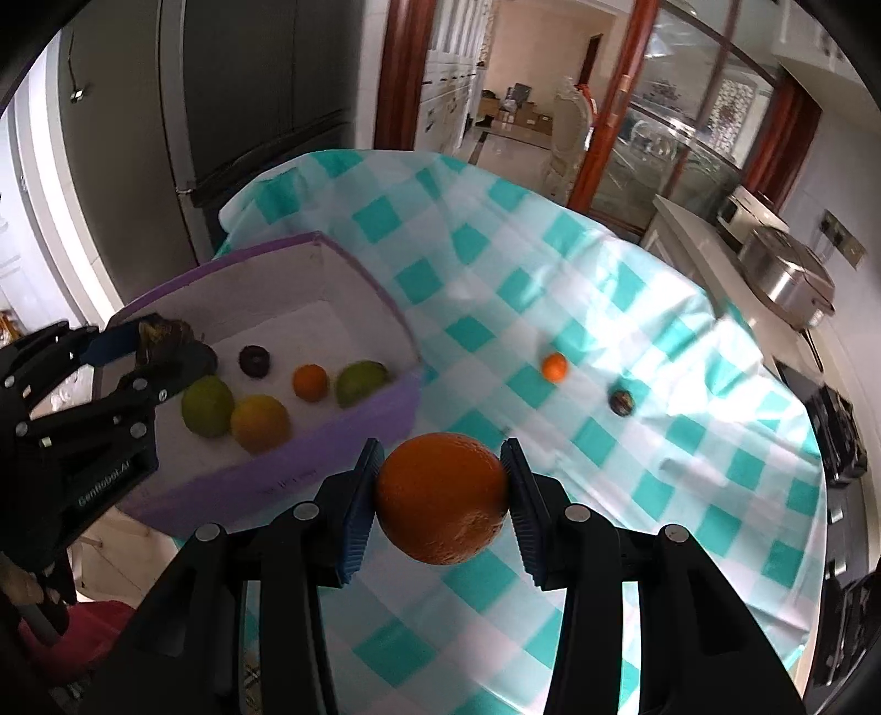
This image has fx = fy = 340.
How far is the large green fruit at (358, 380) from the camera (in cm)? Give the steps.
True size ≈ 5.9 cm
Endpoints: (335, 395), (384, 365)
Size in pixels = √((384 − 335)² + (395 − 365)²) = 57 px
Depth = focal length × true size / size in pixels = 340 × 5.9 / 57 = 35.2 cm
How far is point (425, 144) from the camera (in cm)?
151.9
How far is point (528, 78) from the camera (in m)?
3.701
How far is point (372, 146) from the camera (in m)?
1.015
